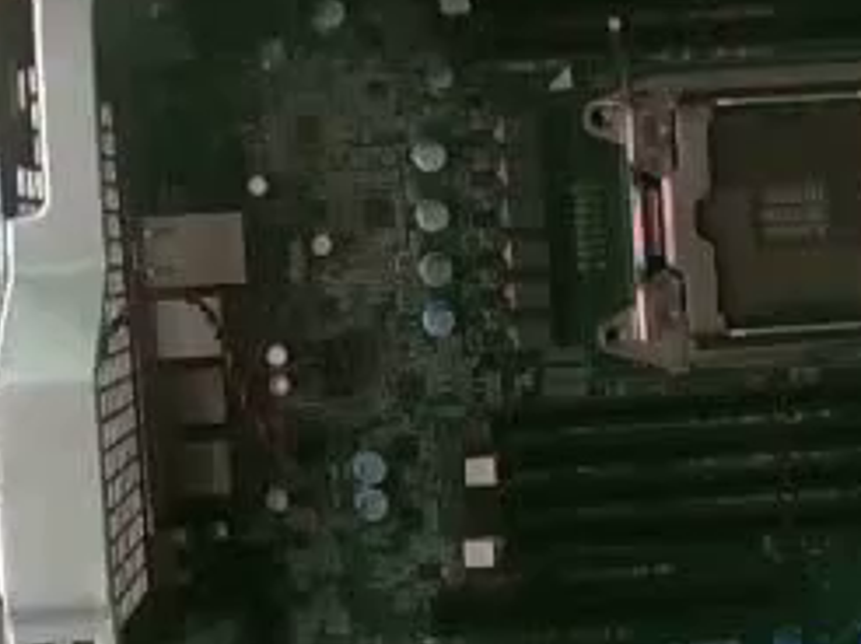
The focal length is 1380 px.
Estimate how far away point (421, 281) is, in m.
0.354
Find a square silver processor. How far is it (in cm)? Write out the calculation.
Pixel: (796, 218)
Edges: (775, 69), (798, 359)
Apparent size = sqrt((798 - 775)**2 + (359 - 69)**2) = 291 px
True size ~ 7.4 cm
Depth = focal length * true size / apparent size = 1380 * 7.4 / 291 = 35.1 cm
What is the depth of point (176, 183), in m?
0.350
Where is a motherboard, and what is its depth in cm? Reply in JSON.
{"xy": [747, 365], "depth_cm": 35.2}
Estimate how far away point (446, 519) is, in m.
0.354
